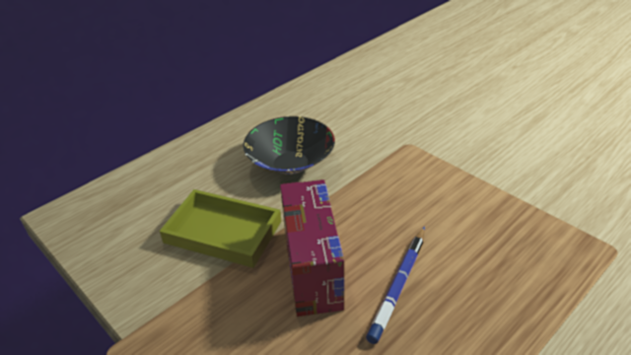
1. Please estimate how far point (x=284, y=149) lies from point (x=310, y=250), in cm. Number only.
22.5
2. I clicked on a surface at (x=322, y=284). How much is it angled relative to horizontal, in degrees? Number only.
90
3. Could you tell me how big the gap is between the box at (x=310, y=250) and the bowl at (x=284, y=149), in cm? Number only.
5.8
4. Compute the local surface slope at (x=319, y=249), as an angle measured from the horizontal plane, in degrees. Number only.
0
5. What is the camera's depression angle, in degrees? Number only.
40
